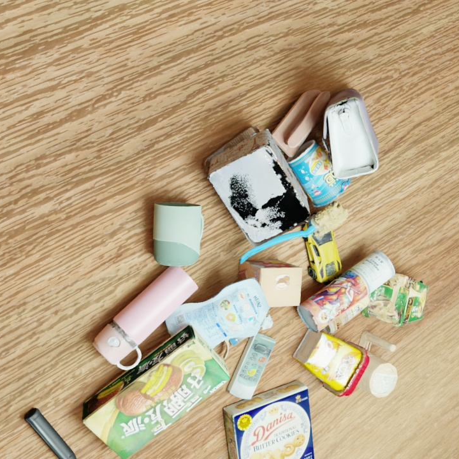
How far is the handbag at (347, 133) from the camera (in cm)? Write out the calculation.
Opposite edges: (338, 92), (365, 174)
Real size across the line of sight ≈ 16.9 cm
Size in the image = sqrt((365 - 338)^2 + (174 - 92)^2) = 86 px
Focal length ≈ 580 px
Distance = focal length * real size / size in the image = 580 * 16.9 / 86 = 114.0 cm
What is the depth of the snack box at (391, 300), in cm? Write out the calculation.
Opposite edges: (371, 294), (423, 311)
Real size across the line of sight ≈ 12.4 cm
Size in the image = sqrt((423 - 371)^2 + (311 - 294)^2) = 55 px
Distance = focal length * real size / size in the image = 580 * 12.4 / 55 = 130.8 cm
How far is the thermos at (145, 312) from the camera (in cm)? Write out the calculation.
Opposite edges: (186, 273), (107, 361)
Real size across the line of sight ≈ 21.1 cm
Size in the image = sqrt((186 - 107)^2 + (361 - 273)^2) = 118 px
Distance = focal length * real size / size in the image = 580 * 21.1 / 118 = 103.7 cm
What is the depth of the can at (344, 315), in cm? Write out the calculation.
Opposite edges: (325, 332), (370, 297)
Real size across the line of sight ≈ 12.2 cm
Size in the image = sqrt((370 - 325)^2 + (332 - 297)^2) = 57 px
Distance = focal length * real size / size in the image = 580 * 12.2 / 57 = 124.1 cm
